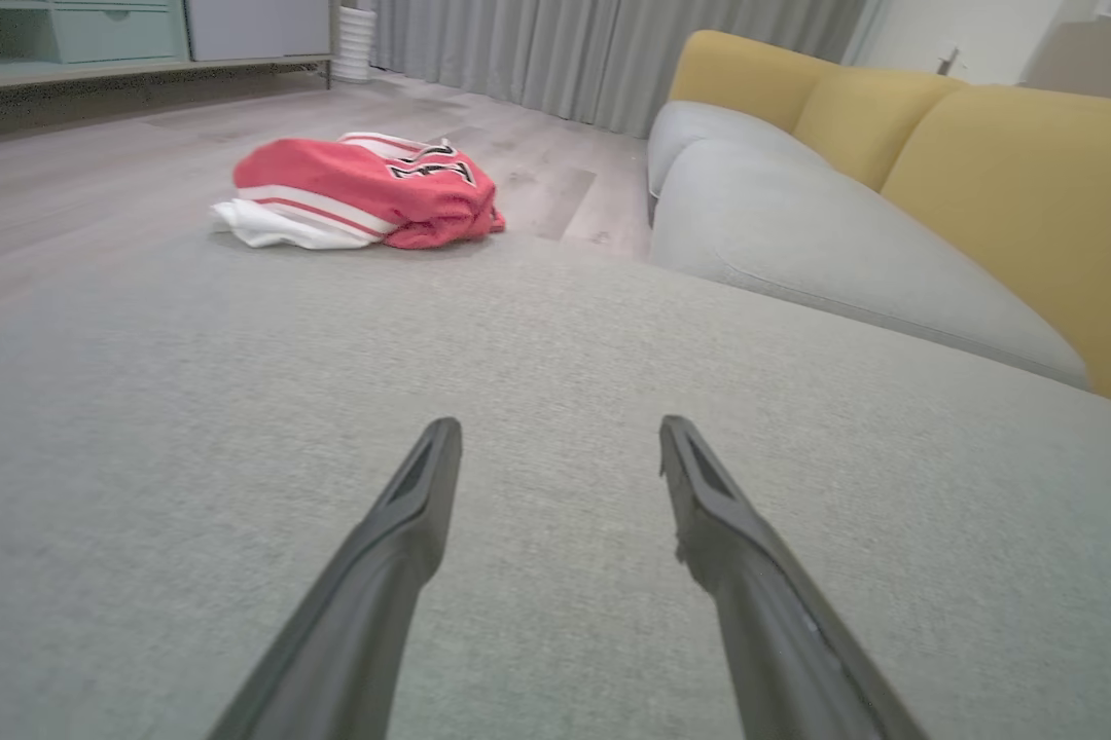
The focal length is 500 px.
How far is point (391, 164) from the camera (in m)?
0.391
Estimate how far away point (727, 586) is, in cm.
7.6
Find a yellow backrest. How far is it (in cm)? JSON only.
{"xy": [1059, 181], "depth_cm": 84.5}
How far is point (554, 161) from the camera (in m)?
2.332
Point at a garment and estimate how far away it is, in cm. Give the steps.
Pixel: (368, 188)
Edge pixels: (239, 190), (495, 190)
Span in the image = 495 − 239 = 256 px
Actual span ≈ 19.0 cm
Depth = focal length × actual span ÷ span in the image = 500 × 19.0 ÷ 256 = 37.1 cm
